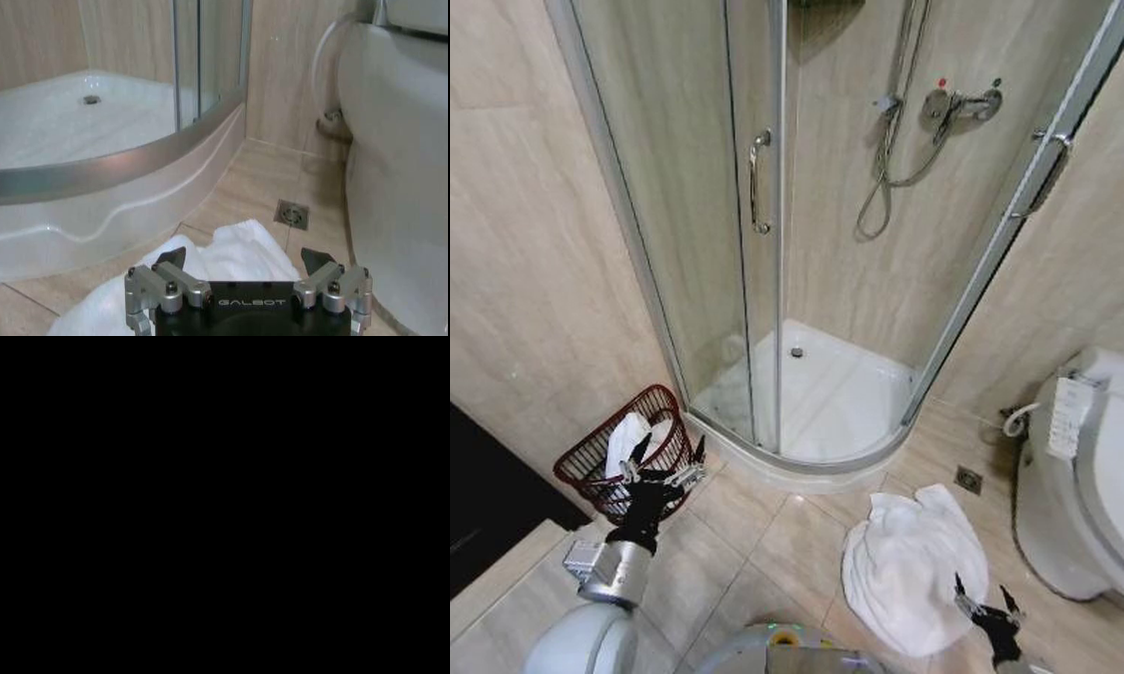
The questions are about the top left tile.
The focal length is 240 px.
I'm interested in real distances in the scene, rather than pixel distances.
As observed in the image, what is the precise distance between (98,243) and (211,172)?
34.7 cm

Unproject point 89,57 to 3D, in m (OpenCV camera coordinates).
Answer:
(-0.637, -0.392, 1.169)

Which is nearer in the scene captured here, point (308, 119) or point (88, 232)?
point (88, 232)

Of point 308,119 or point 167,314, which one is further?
point 308,119

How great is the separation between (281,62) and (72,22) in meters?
0.946

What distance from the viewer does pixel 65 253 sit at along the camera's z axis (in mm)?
507

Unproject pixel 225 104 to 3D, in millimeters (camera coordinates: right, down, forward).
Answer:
(5, -160, 819)

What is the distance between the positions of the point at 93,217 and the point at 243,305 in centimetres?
49.6

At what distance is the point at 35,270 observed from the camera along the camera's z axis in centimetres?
49.9

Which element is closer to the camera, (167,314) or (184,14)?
(167,314)

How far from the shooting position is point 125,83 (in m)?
1.129

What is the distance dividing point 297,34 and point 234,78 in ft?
0.813

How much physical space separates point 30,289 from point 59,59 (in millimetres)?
879

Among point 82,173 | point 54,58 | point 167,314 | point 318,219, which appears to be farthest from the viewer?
point 54,58

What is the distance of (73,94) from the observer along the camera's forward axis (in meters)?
1.087

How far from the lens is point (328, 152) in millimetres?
893

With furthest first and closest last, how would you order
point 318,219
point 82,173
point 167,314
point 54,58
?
point 54,58 > point 318,219 > point 82,173 > point 167,314

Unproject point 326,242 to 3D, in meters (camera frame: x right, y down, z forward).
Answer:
(0.276, 0.151, 0.639)

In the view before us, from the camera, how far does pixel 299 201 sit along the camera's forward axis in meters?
0.767

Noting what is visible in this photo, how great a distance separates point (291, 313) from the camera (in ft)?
0.382

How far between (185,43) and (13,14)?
32.47 inches

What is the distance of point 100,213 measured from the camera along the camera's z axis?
1.737ft

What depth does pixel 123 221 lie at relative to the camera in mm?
560
